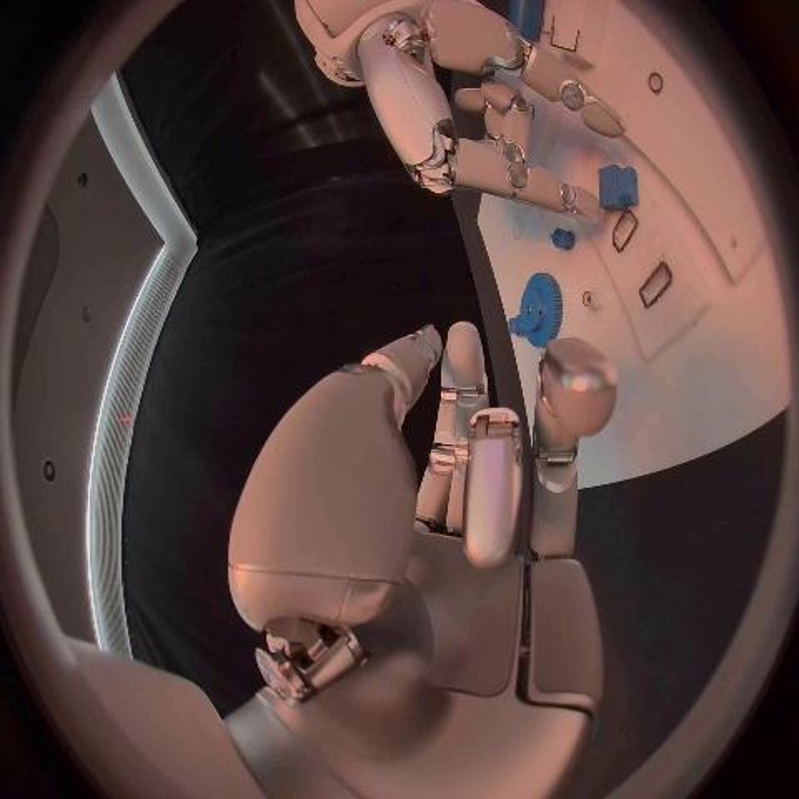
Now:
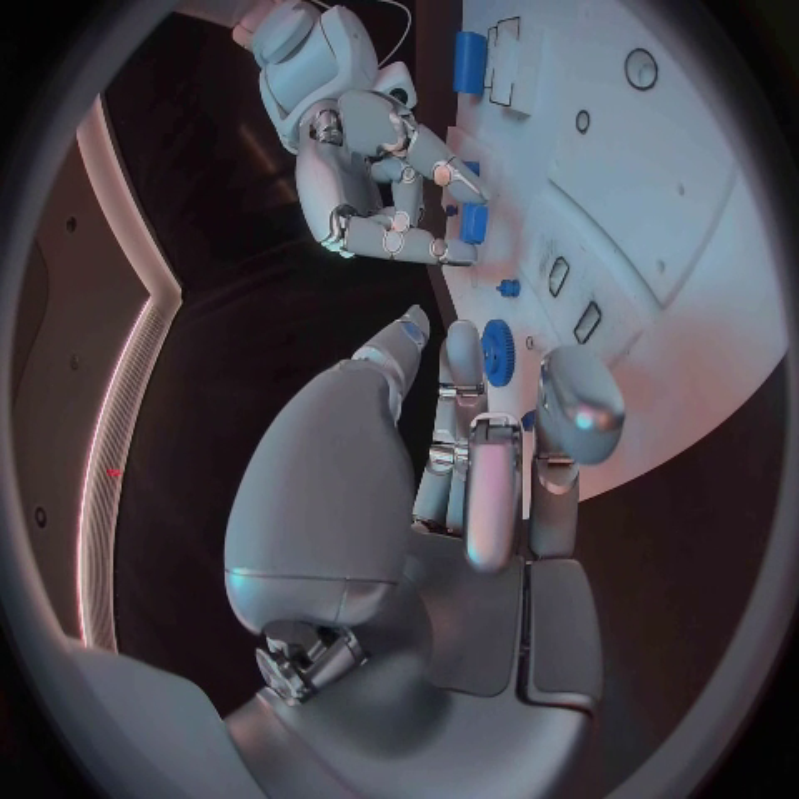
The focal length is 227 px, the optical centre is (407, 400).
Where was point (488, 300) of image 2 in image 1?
[534, 252]
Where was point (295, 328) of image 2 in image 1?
[315, 274]
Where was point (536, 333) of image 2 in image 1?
[594, 289]
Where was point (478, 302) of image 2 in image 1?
[522, 254]
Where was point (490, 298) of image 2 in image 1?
[537, 250]
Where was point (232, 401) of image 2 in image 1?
[248, 347]
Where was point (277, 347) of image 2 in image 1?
[296, 292]
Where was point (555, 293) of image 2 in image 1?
[619, 248]
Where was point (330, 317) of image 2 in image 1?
[352, 264]
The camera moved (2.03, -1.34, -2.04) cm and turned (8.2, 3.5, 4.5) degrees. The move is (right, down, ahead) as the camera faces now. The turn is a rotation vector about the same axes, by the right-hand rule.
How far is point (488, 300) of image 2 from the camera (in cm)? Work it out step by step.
Same point in image 1: (534, 252)
Lens distortion: too large to triangulate
Depth ≈ 26.0 cm
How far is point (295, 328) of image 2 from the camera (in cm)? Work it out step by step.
Same point in image 1: (315, 274)
Lens distortion: too large to triangulate
Depth ≈ 80.8 cm
